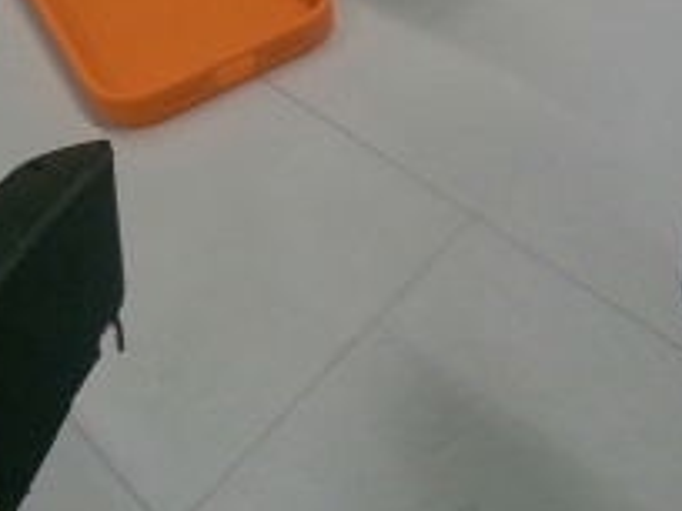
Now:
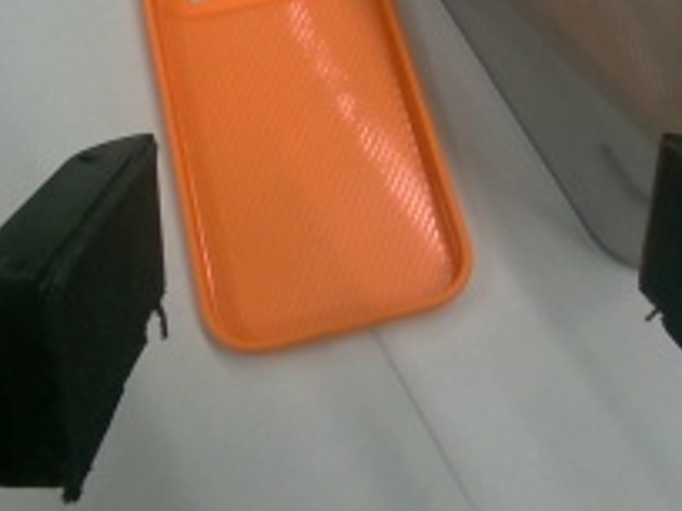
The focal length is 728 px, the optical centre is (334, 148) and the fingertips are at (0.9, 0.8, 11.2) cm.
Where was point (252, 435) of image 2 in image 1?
[164, 181]
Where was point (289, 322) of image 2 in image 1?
[165, 74]
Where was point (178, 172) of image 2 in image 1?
[45, 19]
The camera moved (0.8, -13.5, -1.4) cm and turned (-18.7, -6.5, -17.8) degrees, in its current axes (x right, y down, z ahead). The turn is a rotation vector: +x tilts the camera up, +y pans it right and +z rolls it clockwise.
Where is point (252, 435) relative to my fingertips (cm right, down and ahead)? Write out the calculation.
In image 1: (164, 181)
Lens distortion: small
Without the rotation = (164, 181) rotated by (18.7, 6.5, 17.8) degrees = (278, -100)
Parallax in y = -100 − 435 = -535 px
Pixels from centre = -100 − 148 = -248 px
Depth = (focal length × move down − pixels from centre × move ahead) ÷ parallax = (728 × (-13.5) − (-248) × (-1.4)) ÷ (-535) = (-9828 − 347.2) ÷ (-535) = -10175.2 ÷ (-535) = 19.0 cm
Right of the camera = (x − centre x) × depth ÷ focal length = (252 − 334) × 19.0 ÷ 728 = -2.1 cm
Down from the camera = (y − centre y) × depth ÷ focal length = (435 − 148) × 19.0 ÷ 728 = 7.5 cm
From the fingertips = (right, down, depth) − fingertips = (-2.1, 7.5, 19.0) − (0.9, 0.8, 11.2) = (-3.0, 6.7, 7.8) cm
Is that point where the fingertips would close? no
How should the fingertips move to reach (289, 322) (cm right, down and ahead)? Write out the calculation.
In image 1: (165, 74)
Lens distortion: small
Without the rotation = (165, 74) rotated by (18.7, 6.5, 17.8) degrees = (309, -218)
Parallax in y = -218 − 322 = -540 px
Pixels from centre = -218 − 148 = -366 px
Depth = (focal length × move down − pixels from centre × move ahead) ÷ parallax = (728 × (-13.5) − (-366) × (-1.4)) ÷ (-540) = (-9828 − 512.4) ÷ (-540) = -10340.4 ÷ (-540) = 19.1 cm
Right of the camera = (x − centre x) × depth ÷ focal length = (289 − 334) × 19.1 ÷ 728 = -1.2 cm
Down from the camera = (y − centre y) × depth ÷ focal length = (322 − 148) × 19.1 ÷ 728 = 4.6 cm
From the fingertips = (right, down, depth) − fingertips = (-1.2, 4.6, 19.1) − (0.9, 0.8, 11.2) = (-2.1, 3.8, 7.9) cm
Is that point where the fingertips would close? no
